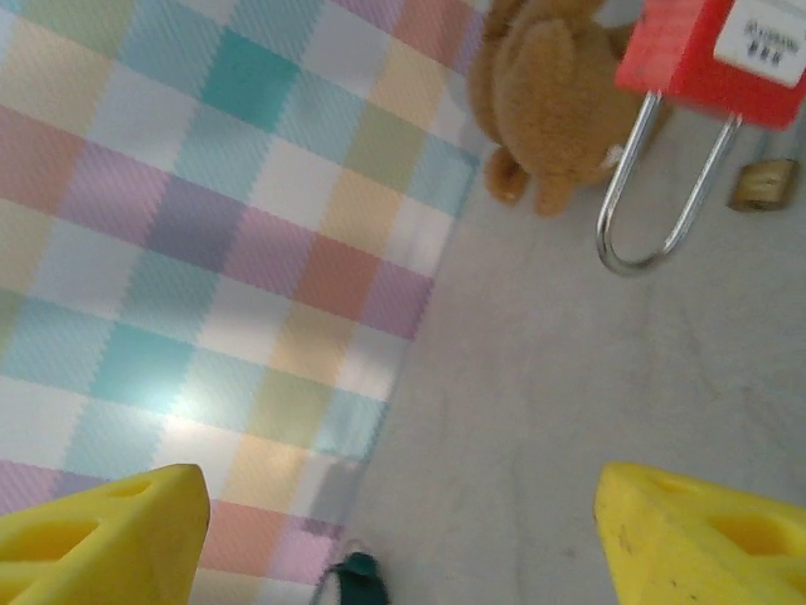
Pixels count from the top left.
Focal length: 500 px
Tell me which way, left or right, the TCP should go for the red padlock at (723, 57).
right
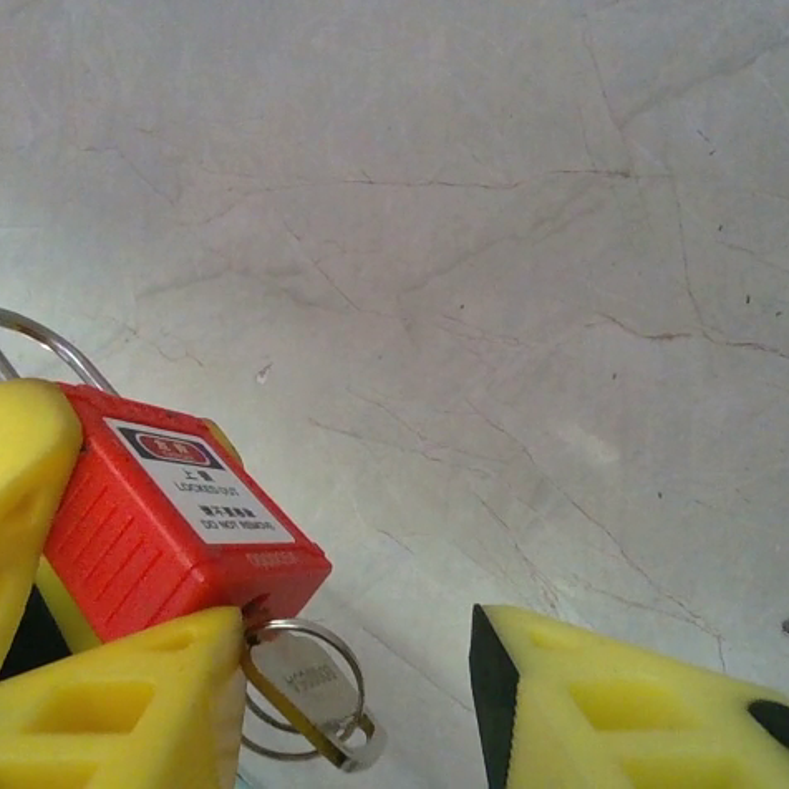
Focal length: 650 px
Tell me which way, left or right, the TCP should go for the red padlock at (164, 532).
left
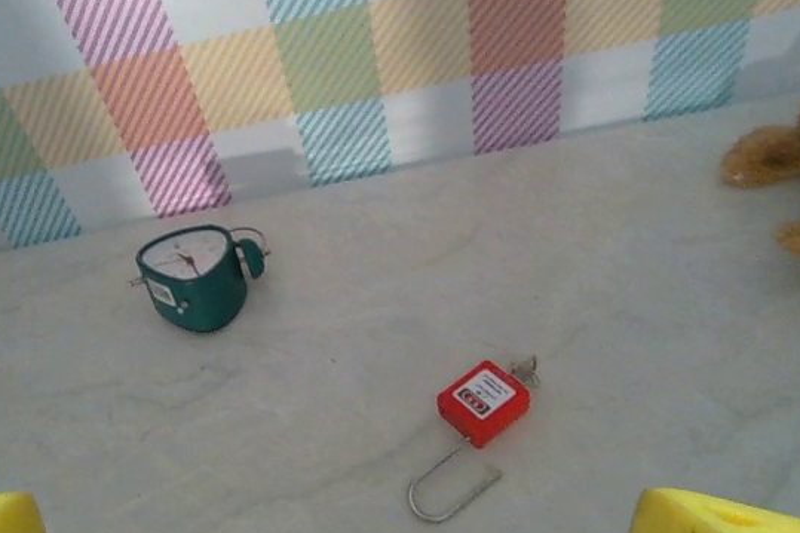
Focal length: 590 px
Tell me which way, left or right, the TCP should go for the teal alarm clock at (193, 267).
left
